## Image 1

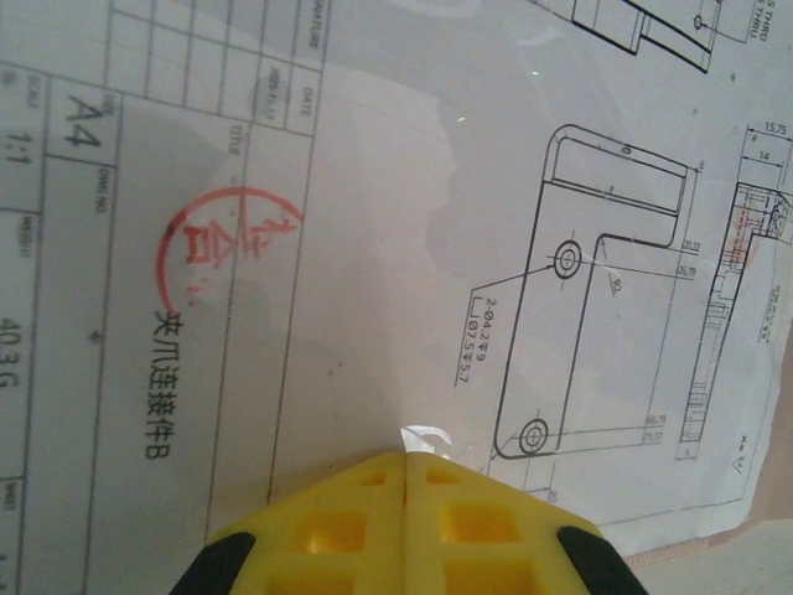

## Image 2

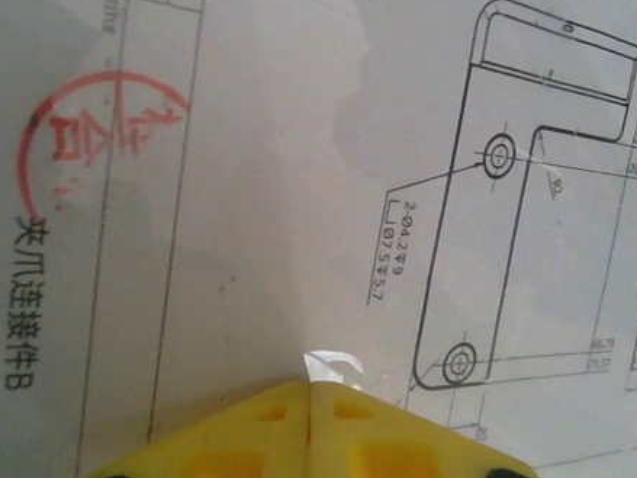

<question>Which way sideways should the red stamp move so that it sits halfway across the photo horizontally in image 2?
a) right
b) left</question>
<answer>a</answer>
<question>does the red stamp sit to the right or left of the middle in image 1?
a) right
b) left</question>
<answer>b</answer>
